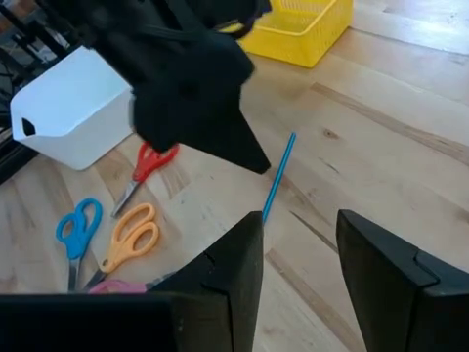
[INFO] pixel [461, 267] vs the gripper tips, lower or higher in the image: lower
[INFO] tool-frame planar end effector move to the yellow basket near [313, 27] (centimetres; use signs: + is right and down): (+2.8, -8.1)
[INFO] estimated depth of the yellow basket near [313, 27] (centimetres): 33.5
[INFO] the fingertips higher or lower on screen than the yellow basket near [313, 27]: lower
